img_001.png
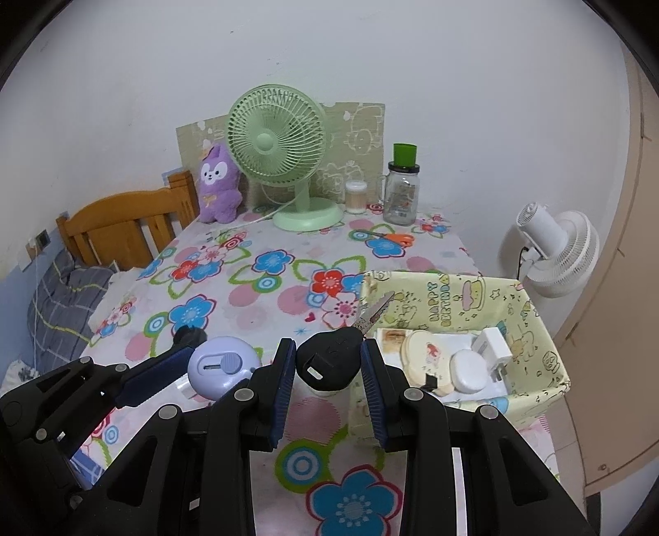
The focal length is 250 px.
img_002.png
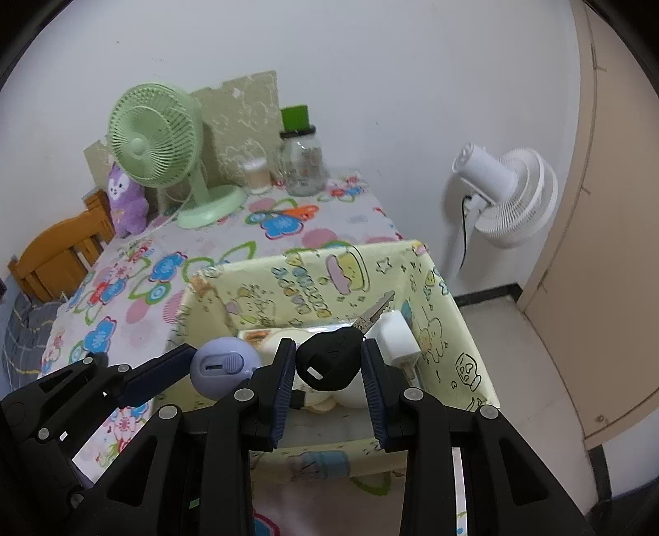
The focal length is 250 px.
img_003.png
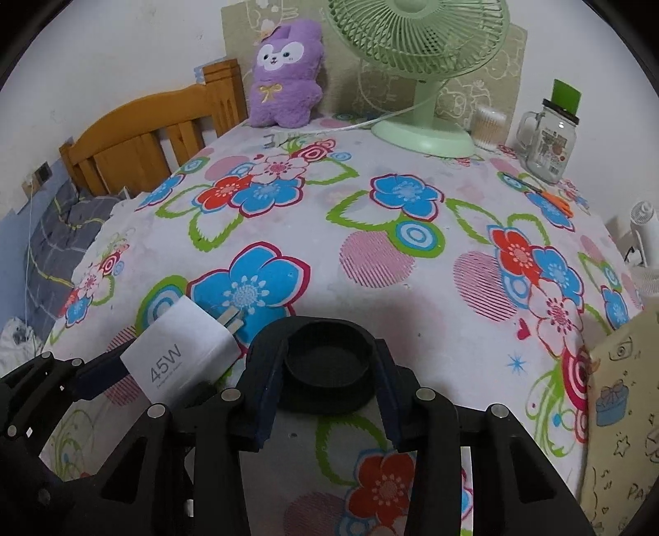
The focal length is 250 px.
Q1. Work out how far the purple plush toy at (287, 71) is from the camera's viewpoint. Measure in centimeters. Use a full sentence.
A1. Seen from the camera, the purple plush toy at (287, 71) lies at a depth of 30.1 cm.

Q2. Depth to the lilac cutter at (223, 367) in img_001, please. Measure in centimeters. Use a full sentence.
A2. Seen from the camera, the lilac cutter at (223, 367) in img_001 lies at a depth of 12.2 cm.

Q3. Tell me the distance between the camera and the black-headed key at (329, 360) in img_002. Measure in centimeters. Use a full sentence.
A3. The camera depth at the black-headed key at (329, 360) in img_002 is 11.6 cm.

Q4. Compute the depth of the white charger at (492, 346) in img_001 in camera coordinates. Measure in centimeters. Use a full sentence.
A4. The camera sees the white charger at (492, 346) in img_001 at a depth of 23.7 cm.

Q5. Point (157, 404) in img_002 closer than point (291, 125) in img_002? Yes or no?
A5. Yes

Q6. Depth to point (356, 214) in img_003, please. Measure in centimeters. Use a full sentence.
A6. Looking through the camera, point (356, 214) in img_003 is about 21.1 cm away.

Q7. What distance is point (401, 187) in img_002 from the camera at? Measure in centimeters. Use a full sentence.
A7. Point (401, 187) in img_002 appears at a camera distance of 66.2 cm.

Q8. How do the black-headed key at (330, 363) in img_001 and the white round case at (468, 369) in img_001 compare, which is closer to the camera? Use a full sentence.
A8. Measured from the camera, the closer of the black-headed key at (330, 363) in img_001 and the white round case at (468, 369) in img_001 is the black-headed key.

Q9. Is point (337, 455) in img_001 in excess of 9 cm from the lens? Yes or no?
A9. Yes

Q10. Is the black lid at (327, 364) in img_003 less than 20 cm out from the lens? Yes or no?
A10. Yes

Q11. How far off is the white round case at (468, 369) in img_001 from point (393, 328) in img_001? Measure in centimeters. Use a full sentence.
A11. The white round case at (468, 369) in img_001 lies at a distance from point (393, 328) in img_001 of about 10.4 cm.

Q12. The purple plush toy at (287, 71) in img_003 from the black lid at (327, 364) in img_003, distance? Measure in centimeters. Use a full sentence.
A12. Measured point to point, the purple plush toy at (287, 71) in img_003 and the black lid at (327, 364) in img_003 are 42.6 cm apart.

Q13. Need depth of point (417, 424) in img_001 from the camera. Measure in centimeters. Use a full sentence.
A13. Point (417, 424) in img_001 has a depth from the camera of 6.5 cm.

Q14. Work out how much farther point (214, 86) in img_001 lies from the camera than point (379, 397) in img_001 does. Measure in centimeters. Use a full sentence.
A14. The depth of point (214, 86) in img_001 exceeds that of point (379, 397) in img_001 by 40.8 cm.

